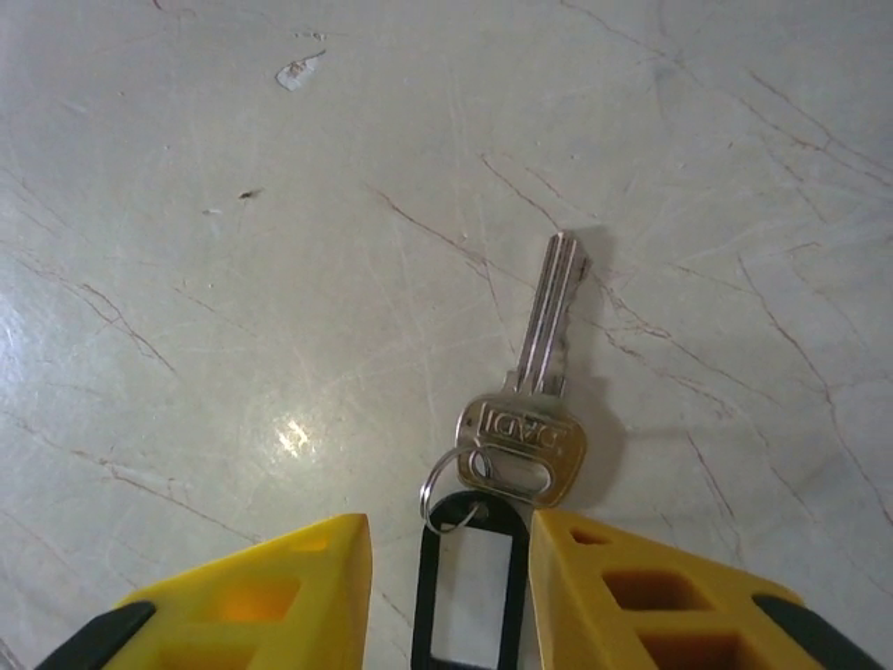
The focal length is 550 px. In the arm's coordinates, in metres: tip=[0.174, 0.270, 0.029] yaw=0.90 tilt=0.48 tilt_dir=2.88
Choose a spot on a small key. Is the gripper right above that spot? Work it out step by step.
Small key: pixel (522, 422)
Going straight down, the gripper lands at: (466, 508)
Gap right in the image ≈ 0.011 m
Gap up in the image ≈ 0.018 m
Image right, in the arm's axes = (cos(yaw), sin(yaw)) = (cos(0.90), sin(0.90)) = (0.622, 0.783)
Image up, in the arm's axes = (-sin(yaw), cos(yaw)) = (-0.783, 0.622)
Move = gap right × image right + gap up × image up = 0.011 × (0.622, 0.783) + 0.018 × (-0.783, 0.622) = (-0.007, 0.020) m
Target = tip + move = (0.174, 0.270) + (-0.007, 0.020) = (0.167, 0.290) m
Length of the move = √((-0.007)² + 0.020²) = 0.021 m
Lined up (within 0.02 m)? 0.021 ≥ 0.02, so no
